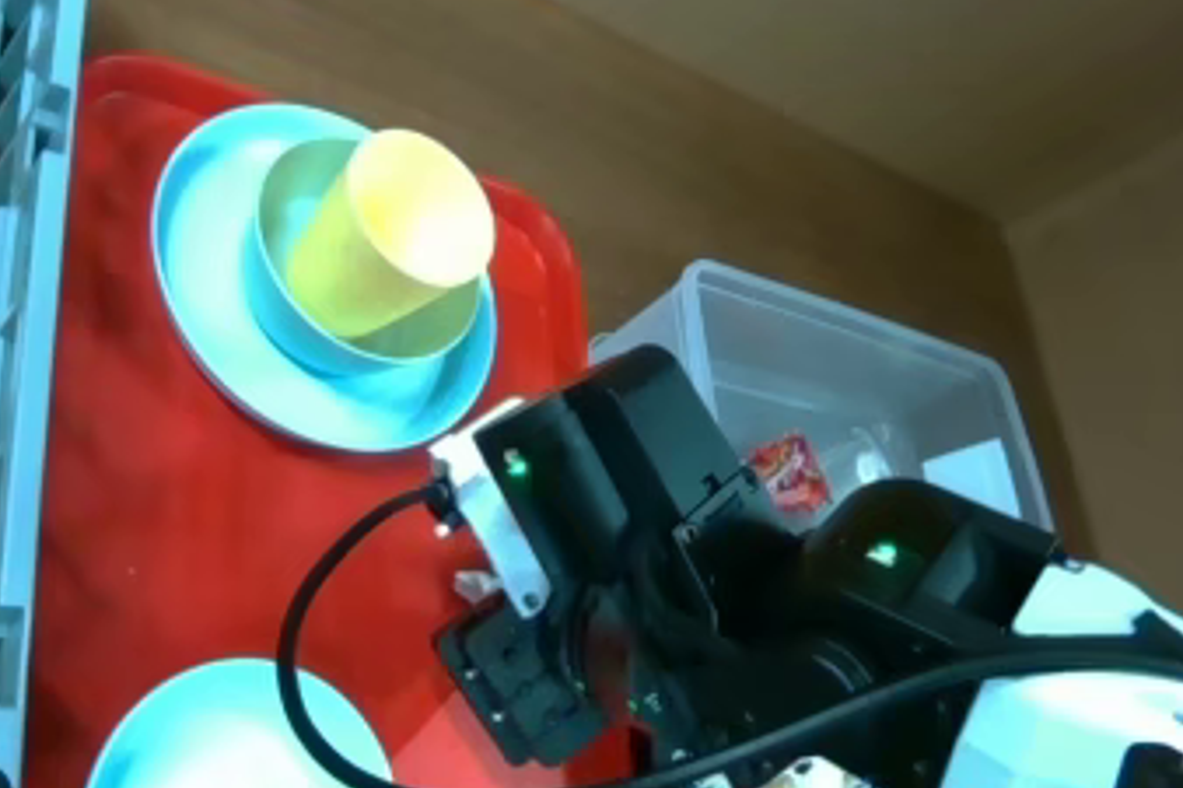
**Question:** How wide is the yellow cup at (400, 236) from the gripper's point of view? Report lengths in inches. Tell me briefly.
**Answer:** 2.5 inches wide.

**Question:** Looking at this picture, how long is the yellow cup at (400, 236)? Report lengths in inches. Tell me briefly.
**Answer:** Maybe 3.8 inches.

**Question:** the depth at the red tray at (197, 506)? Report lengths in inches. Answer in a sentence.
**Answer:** The depth is 18.8 inches.

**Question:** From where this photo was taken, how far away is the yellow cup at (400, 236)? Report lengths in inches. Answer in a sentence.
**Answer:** It's about 18.9 inches away.

